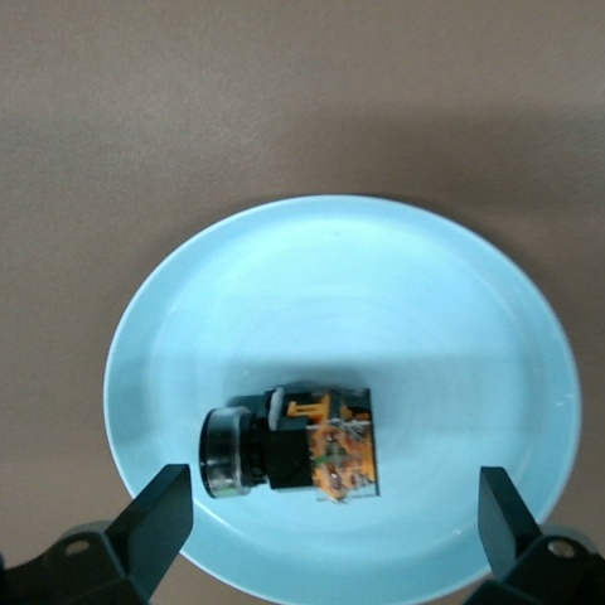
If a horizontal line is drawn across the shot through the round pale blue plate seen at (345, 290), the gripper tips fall below it.
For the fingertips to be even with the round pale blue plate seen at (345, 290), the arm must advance 0.031 m.
